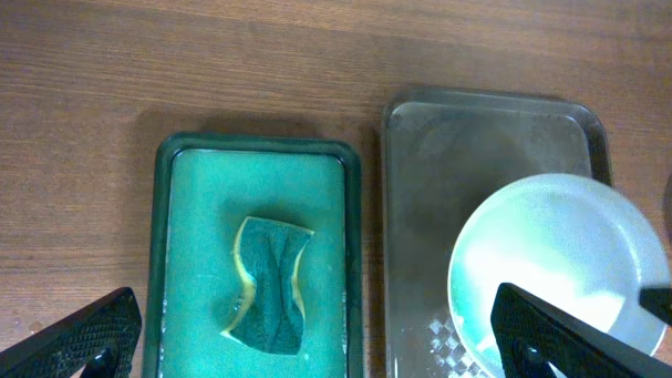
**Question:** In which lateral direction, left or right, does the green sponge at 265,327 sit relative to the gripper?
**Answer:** left

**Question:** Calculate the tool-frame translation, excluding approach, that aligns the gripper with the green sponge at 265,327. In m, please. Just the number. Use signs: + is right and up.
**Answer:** -0.047, -0.185

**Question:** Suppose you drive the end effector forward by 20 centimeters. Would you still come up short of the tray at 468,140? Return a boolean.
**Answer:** True

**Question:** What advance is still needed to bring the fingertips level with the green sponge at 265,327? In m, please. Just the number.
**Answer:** 0.157

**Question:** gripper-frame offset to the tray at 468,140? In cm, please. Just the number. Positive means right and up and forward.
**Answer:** 17.9, -7.5, 33.6

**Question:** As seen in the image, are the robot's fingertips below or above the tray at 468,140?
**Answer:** Below

